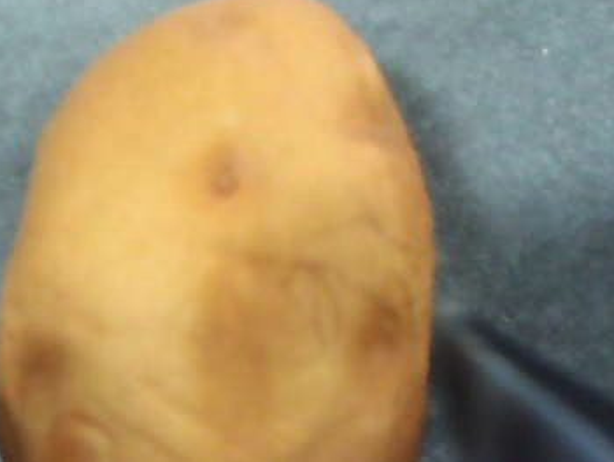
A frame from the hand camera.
Aiming the tool tip at the orange-brown potato without moving forward requires 0.1 centimetres to the left and 3.0 centimetres up.
